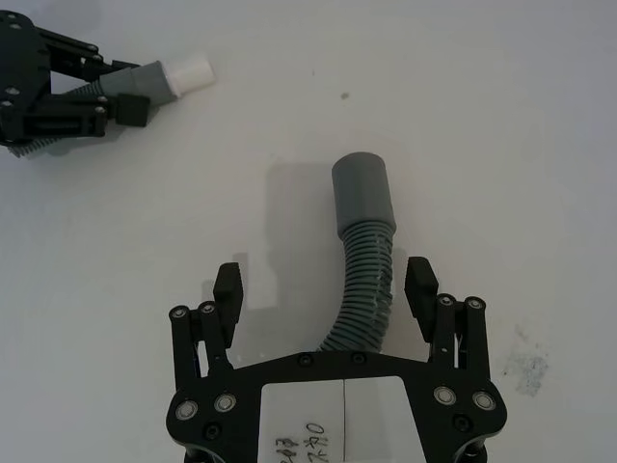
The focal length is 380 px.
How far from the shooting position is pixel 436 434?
0.315ft

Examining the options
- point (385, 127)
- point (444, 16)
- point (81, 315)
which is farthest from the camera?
point (444, 16)

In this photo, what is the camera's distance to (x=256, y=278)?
18.3cm

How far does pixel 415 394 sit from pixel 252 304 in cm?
9.3

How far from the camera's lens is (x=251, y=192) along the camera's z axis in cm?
20.2

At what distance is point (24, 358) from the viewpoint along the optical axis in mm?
177

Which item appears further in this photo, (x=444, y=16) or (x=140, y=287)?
(x=444, y=16)

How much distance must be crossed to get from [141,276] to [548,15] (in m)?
0.28

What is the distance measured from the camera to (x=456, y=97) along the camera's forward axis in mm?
214

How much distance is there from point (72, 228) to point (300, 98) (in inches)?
5.76

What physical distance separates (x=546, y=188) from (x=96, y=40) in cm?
29.8

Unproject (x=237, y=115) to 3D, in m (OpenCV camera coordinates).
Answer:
(-0.043, -0.068, 0.223)

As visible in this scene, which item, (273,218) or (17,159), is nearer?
(273,218)

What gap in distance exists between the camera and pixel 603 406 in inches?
5.89

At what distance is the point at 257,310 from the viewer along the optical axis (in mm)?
177

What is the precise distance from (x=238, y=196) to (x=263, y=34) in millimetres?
121

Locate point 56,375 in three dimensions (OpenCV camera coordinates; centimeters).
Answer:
(-11.7, 6.7, 17.3)

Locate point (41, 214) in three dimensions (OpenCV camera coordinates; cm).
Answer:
(-15.0, -0.9, 20.9)

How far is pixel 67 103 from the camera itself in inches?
7.97

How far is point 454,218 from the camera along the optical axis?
18.6 cm

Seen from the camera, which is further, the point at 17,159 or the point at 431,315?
the point at 17,159

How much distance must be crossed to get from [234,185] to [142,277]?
6.6cm

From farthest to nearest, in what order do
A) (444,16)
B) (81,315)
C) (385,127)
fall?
(444,16), (385,127), (81,315)
